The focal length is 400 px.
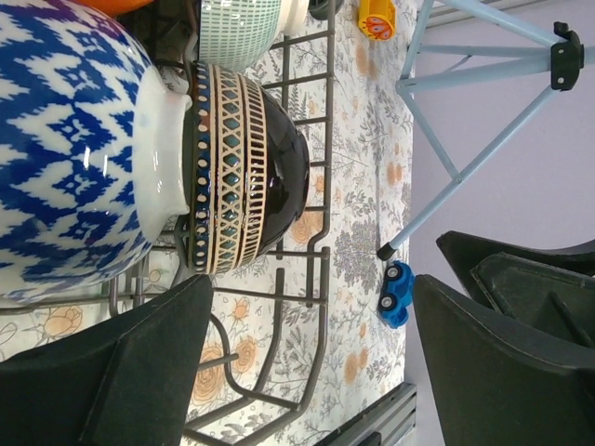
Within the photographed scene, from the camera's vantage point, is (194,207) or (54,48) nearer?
(54,48)

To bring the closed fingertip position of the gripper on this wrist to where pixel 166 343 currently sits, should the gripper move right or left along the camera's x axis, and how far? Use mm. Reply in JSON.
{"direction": "left", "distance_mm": 40}

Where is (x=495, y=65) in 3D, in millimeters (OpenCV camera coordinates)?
(237, -188, 463)

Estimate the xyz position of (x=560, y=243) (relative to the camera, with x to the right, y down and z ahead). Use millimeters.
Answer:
(441, 35, 642)

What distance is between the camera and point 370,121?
1.851ft

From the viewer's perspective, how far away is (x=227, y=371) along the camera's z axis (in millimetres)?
311

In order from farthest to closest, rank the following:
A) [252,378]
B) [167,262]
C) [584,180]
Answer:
[584,180] > [252,378] > [167,262]

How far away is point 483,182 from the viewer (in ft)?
2.34

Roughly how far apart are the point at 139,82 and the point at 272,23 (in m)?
0.11

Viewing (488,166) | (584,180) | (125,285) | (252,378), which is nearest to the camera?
(125,285)

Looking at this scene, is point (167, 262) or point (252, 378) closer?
point (167, 262)

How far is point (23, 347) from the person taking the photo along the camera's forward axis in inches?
7.65

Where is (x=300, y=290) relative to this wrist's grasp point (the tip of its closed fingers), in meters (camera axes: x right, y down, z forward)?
(-0.002, 0.048, 0.255)

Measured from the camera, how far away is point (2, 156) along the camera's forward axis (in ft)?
0.37

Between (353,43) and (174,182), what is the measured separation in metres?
0.44

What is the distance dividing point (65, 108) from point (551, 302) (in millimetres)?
208

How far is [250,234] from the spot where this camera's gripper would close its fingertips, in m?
0.05

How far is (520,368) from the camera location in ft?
0.23

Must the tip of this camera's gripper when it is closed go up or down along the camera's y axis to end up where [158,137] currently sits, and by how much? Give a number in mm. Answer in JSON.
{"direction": "up", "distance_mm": 51}

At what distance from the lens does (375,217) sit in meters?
0.58

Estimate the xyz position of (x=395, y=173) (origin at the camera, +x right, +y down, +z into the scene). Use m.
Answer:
(0.163, -0.082, 0.655)

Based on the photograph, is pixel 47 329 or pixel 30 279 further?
pixel 47 329

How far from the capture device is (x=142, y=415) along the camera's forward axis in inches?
3.60

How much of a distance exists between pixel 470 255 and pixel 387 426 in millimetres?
467

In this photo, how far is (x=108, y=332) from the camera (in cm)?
9.0

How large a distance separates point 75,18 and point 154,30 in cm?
13.9

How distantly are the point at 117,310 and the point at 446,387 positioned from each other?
195 mm
